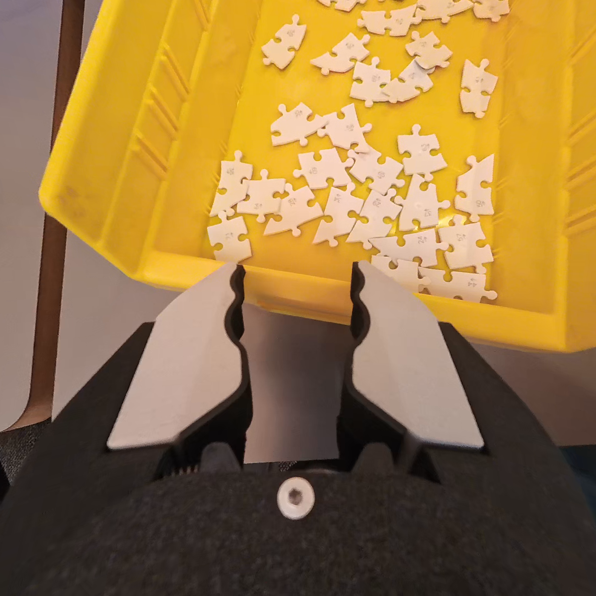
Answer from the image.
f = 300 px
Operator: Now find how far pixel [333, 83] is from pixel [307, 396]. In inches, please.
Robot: around 8.5 inches
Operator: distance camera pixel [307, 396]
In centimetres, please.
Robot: around 18.4 centimetres
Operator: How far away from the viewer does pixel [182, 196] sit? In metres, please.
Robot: around 0.168 metres
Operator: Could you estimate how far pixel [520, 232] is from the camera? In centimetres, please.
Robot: around 16.6 centimetres
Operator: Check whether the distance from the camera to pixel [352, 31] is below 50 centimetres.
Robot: yes
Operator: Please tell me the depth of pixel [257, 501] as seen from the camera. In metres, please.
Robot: around 0.050 metres
